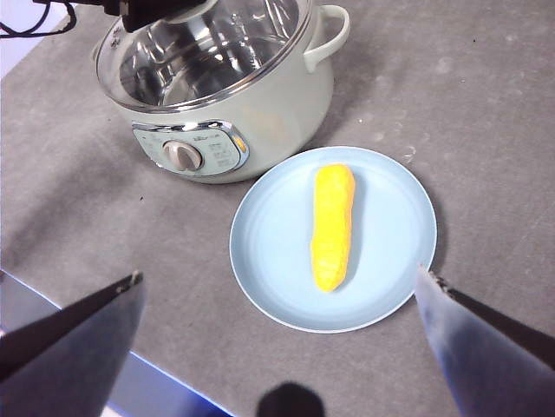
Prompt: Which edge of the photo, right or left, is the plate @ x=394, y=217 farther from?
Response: left

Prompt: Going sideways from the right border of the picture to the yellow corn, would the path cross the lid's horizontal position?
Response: no

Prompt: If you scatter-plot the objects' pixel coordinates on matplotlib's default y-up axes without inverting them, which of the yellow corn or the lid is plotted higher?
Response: the yellow corn

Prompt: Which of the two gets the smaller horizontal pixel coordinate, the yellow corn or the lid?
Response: the lid

